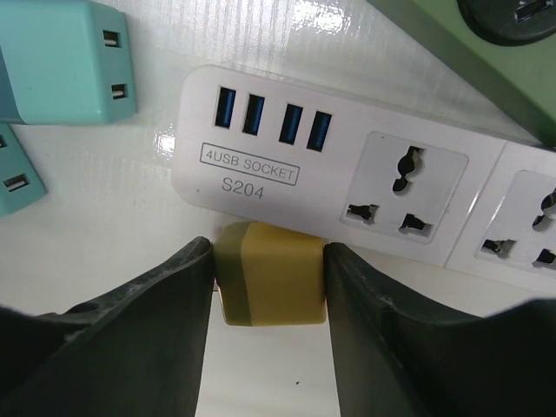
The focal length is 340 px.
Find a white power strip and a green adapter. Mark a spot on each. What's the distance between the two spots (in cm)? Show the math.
White power strip: at (287, 155), depth ≈ 11.3 cm
Green adapter: at (497, 43), depth ≈ 9.7 cm
Difference across the image ≈ 6.7 cm
Depth difference = 11.3 - 9.7 = 1.6 cm
Straight-line distance = √(difference across the image² + depth difference²) = √(6.7² + 1.6²) = 6.9 cm
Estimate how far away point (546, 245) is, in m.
0.118
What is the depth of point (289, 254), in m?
0.125
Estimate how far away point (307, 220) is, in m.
0.121
